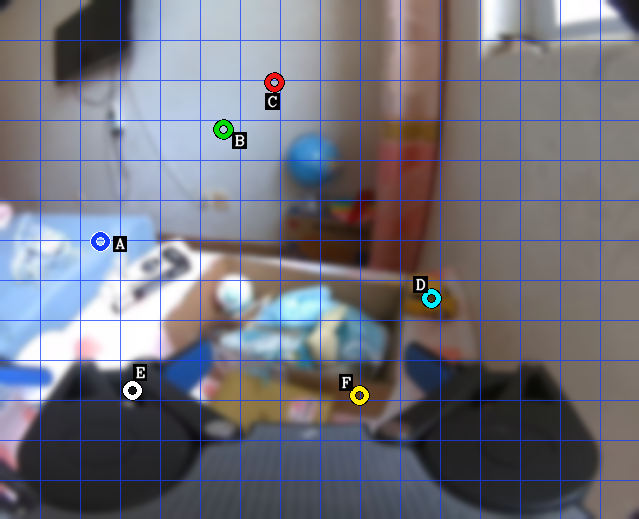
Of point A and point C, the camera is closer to point A.
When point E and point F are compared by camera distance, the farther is point F.
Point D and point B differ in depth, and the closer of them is point D.
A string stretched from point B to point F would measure 1.25m.
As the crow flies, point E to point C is 1.22m.
